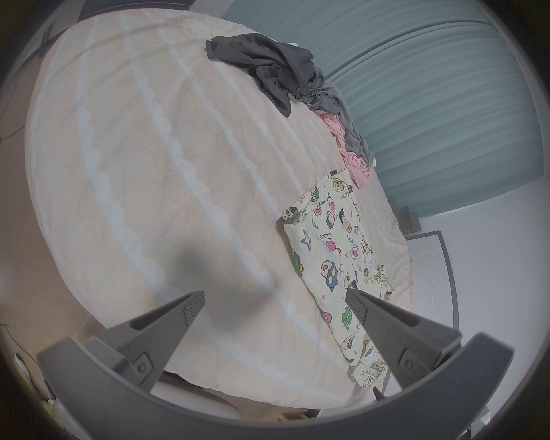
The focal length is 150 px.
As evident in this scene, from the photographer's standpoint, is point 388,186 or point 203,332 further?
point 388,186

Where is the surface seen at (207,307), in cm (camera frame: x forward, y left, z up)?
(11.3, 6.0, -7.8)

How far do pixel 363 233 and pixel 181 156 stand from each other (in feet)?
1.503

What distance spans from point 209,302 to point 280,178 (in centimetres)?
18.7

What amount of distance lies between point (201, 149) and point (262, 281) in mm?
162

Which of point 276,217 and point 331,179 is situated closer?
point 276,217

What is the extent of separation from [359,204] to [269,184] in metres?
0.404

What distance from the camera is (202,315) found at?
109 mm

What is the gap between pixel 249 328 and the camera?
0.434 ft

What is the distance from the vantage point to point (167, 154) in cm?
11.8

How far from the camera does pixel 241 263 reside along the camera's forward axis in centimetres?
14.7

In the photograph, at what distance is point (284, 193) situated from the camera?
219 mm

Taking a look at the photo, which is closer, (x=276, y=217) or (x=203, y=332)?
(x=203, y=332)

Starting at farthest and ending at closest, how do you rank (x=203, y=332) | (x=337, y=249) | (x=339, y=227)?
(x=339, y=227), (x=337, y=249), (x=203, y=332)

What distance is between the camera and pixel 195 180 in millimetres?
135

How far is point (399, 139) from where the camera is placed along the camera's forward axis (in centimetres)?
98.3

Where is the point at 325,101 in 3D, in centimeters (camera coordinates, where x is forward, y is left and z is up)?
(38.0, -16.4, 37.8)

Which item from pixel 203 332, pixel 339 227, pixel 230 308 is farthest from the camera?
pixel 339 227

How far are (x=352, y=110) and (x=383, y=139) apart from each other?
0.386m

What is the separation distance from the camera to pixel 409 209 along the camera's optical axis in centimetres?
134.4

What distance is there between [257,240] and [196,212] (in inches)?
2.85

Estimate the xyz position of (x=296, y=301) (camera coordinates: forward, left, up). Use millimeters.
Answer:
(181, -30, -109)

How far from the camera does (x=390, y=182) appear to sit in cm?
128.7
